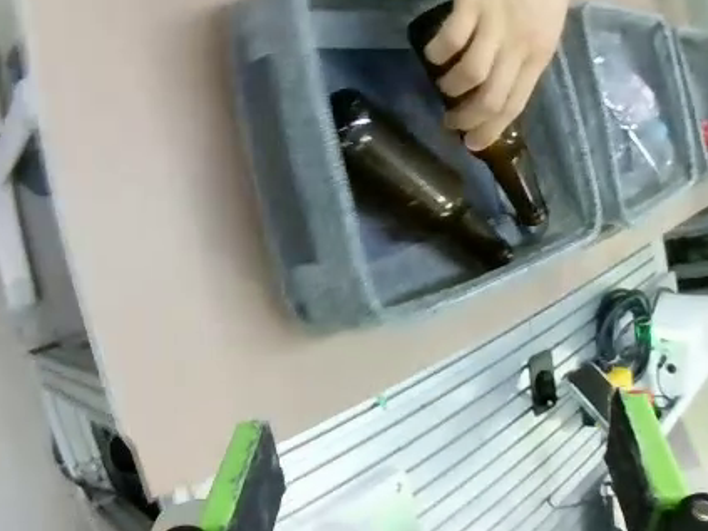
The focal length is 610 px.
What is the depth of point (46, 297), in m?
1.108
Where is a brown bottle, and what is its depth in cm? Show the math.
Pixel: (390, 164)
Edges: (395, 209), (438, 158)
Size in the image = sqrt((438 - 395)**2 + (209 - 158)**2) = 67 px
Physical size ~ 4.7 cm
Distance = focal length * physical size / size in the image = 610 * 4.7 / 67 = 42.8 cm
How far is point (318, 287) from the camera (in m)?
0.359
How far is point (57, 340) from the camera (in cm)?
111.4
